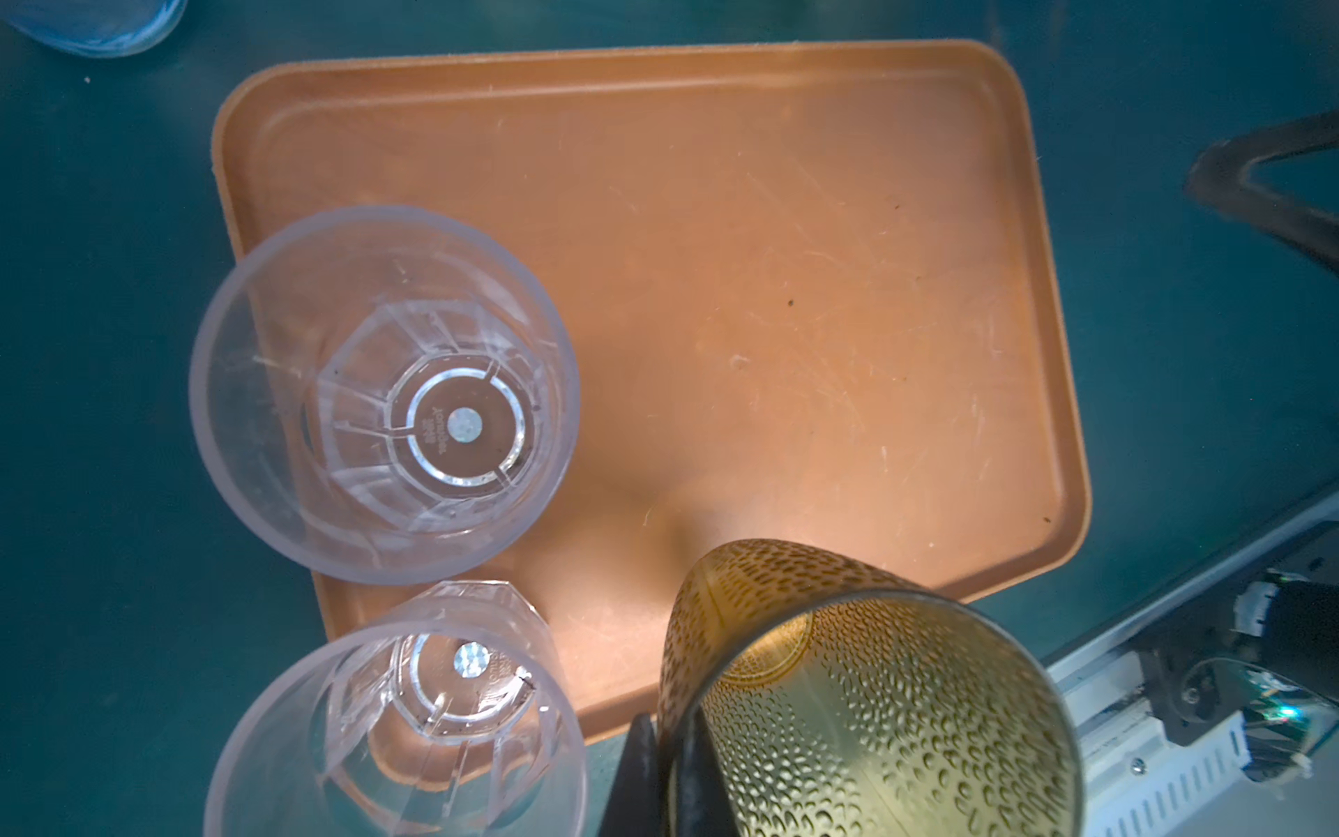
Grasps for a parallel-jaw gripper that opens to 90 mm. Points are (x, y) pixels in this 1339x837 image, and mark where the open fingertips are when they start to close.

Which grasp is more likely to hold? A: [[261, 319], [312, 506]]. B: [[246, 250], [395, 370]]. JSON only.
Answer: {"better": "B", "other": "finger_hits_object"}

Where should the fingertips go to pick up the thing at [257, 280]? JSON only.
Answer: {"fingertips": [[457, 449], [586, 555]]}

